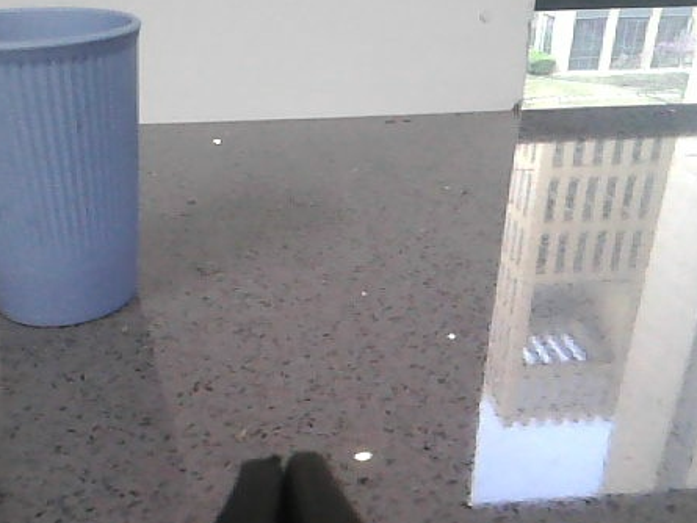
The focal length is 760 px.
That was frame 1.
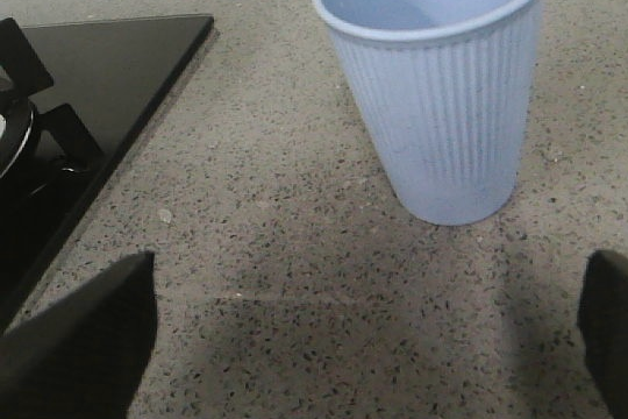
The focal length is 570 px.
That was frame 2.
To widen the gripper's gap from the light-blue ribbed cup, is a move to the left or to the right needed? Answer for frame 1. right
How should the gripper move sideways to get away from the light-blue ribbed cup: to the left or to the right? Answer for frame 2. left
